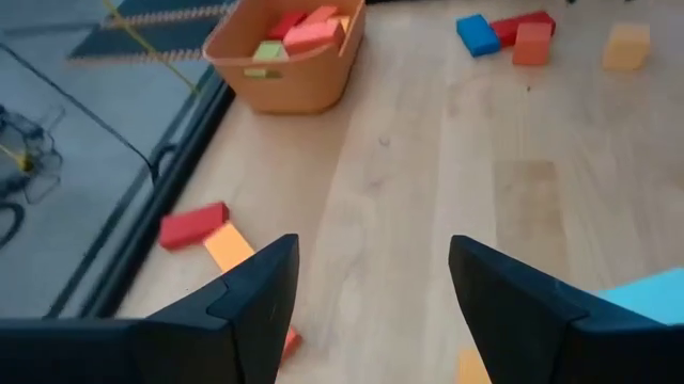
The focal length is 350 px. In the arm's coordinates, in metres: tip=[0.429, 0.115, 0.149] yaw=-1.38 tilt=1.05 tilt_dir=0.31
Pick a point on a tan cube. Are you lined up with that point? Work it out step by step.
Tan cube: pixel (627, 47)
Going straight down, the gripper lands at: (408, 367)
Error right in the image ≈ 0.227 m
Error up in the image ≈ 0.243 m
Image right, in the arm's axes = (cos(yaw), sin(yaw)) = (cos(-1.38), sin(-1.38)) = (0.190, -0.982)
Image up, in the arm's axes = (-sin(yaw), cos(yaw)) = (0.982, 0.190)
Move = error right × image right + error up × image up = 0.227 × (0.190, -0.982) + 0.243 × (0.982, 0.190) = (0.282, -0.177) m
New position = tip + move = (0.429, 0.115) + (0.282, -0.177) = (0.711, -0.062) m
Length of the move = √(0.282² + (-0.177)²) = 0.333 m
Lined up (within 0.02 m)? 0.333 ≥ 0.02, so no
